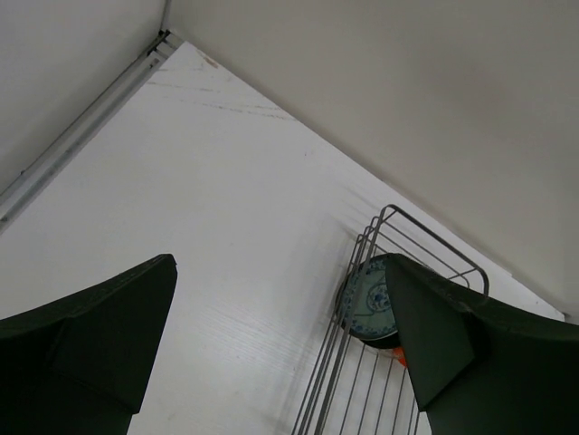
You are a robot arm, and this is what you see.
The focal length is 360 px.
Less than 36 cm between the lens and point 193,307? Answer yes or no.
no
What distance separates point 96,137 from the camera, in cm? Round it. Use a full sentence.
From the lens, point 96,137 is about 50 cm away.
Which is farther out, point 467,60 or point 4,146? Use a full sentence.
Of point 467,60 and point 4,146, the one with the larger depth is point 467,60.
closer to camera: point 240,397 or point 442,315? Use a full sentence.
For point 240,397 versus point 442,315, closer to the camera is point 442,315.
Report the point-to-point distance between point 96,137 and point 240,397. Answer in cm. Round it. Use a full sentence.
Measured in 3D, the distance from point 96,137 to point 240,397 is 41 cm.
